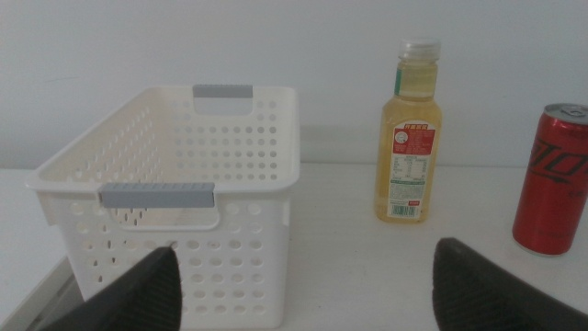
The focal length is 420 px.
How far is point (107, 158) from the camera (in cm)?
39.2
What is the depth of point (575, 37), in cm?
56.5
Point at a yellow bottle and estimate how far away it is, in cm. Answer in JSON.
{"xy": [410, 138], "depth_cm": 44.0}
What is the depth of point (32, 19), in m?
0.573
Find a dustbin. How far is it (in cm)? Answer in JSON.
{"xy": [243, 230], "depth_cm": 28.3}
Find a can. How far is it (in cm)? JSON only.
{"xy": [555, 179], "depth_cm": 39.4}
